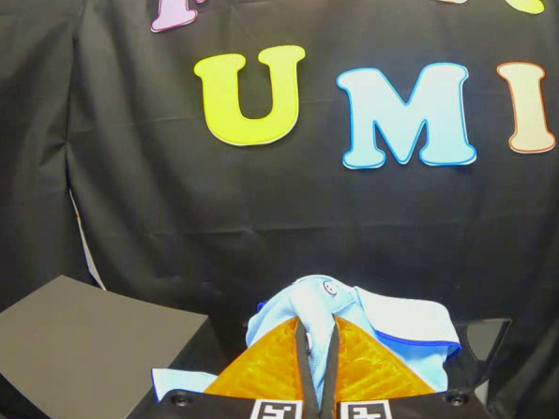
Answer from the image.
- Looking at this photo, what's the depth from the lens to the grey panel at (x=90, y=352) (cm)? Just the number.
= 30.2
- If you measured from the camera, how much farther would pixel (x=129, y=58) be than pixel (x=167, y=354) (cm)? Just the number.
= 47.6
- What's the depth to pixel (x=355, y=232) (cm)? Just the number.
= 80.5
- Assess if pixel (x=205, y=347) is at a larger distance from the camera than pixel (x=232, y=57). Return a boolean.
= False
